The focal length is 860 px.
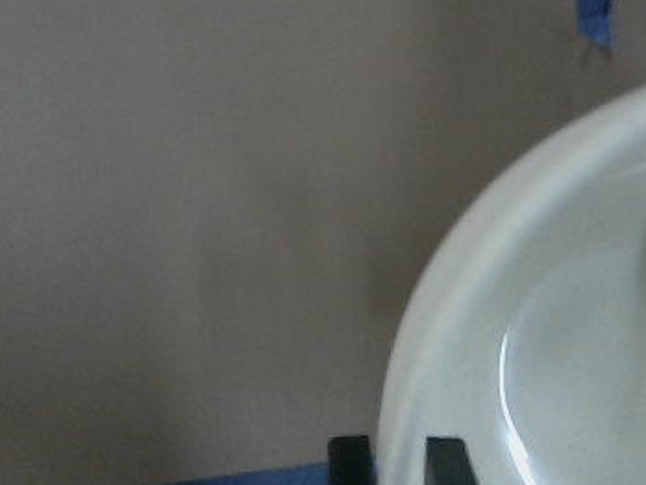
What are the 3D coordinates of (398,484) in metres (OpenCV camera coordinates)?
(0.013, 0.040, 0.145)

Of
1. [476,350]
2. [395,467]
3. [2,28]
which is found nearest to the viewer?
[395,467]

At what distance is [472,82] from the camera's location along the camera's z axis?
19.1 cm

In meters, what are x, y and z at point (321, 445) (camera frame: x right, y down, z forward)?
(0.000, 0.047, 0.205)

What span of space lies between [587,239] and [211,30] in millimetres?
98

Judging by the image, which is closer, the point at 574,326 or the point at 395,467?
the point at 395,467

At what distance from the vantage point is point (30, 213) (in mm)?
183

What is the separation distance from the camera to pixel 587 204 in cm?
19.5

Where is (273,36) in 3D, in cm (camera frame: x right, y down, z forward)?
(-1.1, -4.4, 18.2)

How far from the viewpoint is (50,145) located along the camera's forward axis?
0.181 metres

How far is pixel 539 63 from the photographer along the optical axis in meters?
0.192

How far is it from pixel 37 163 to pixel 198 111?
3.5 centimetres

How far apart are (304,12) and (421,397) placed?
84mm

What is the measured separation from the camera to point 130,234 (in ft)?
0.614

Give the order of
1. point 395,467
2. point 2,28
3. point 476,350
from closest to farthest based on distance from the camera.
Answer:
point 395,467
point 2,28
point 476,350

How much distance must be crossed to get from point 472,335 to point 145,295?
73 mm

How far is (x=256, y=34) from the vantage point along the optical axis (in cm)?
18.2

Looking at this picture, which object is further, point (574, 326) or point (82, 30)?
point (574, 326)

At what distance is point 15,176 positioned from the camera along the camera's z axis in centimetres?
18.1

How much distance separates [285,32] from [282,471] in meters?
0.101

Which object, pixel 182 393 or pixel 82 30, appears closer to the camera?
pixel 82 30

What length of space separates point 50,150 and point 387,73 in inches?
2.92

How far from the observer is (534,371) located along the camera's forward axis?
204 millimetres
